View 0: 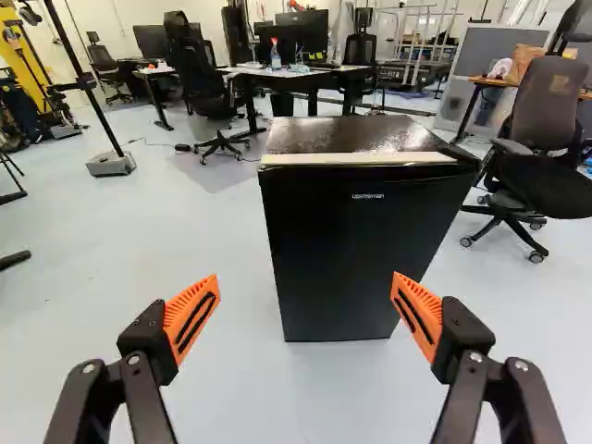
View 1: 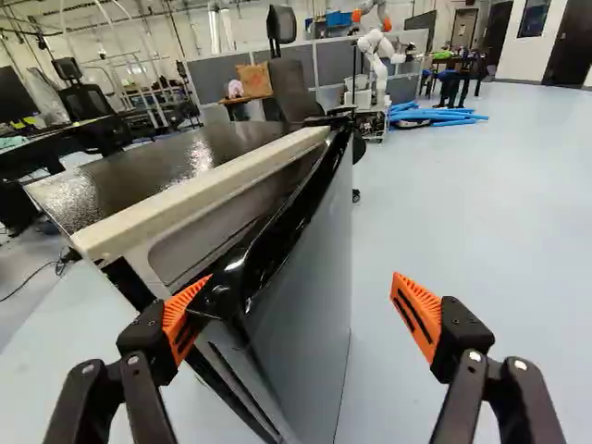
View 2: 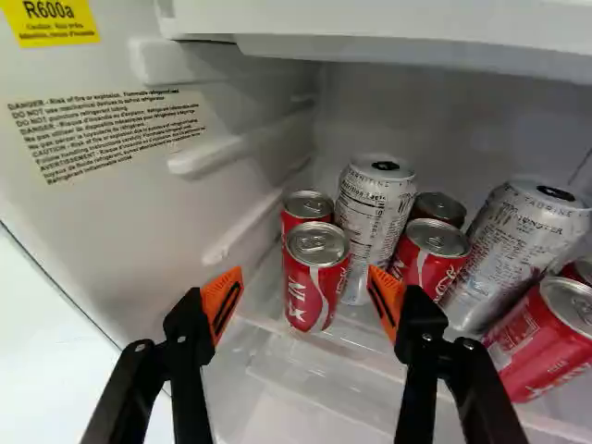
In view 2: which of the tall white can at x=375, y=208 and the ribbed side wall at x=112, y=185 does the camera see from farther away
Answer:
The tall white can.
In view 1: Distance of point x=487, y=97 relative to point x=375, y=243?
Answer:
roughly 5.77 meters
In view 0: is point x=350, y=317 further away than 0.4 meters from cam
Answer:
yes
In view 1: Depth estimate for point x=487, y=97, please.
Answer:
Depth: 4.72 meters.
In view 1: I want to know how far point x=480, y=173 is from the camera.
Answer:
The depth is 1.93 meters.
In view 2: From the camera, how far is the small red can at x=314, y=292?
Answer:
Looks like 0.18 meters.
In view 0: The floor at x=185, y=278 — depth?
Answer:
About 1.22 meters.
